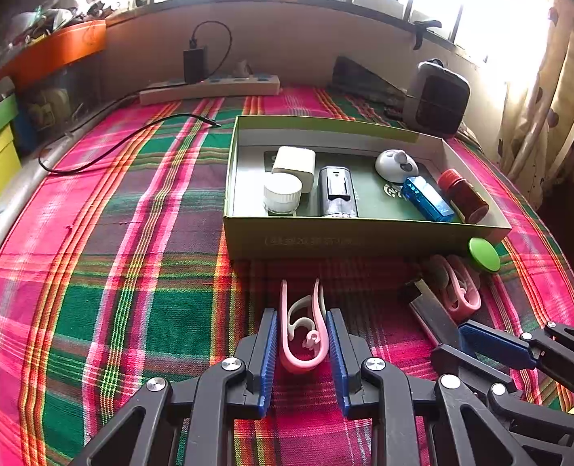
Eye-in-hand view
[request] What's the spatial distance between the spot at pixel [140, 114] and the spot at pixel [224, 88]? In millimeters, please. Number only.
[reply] 148
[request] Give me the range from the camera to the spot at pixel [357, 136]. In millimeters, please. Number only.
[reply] 244
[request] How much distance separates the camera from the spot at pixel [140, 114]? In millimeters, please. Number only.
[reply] 323
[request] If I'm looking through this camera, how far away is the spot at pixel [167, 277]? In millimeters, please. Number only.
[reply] 136
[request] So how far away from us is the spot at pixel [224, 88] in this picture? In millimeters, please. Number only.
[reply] 368
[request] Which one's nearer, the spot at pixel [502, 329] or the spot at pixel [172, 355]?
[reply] spot at pixel [172, 355]
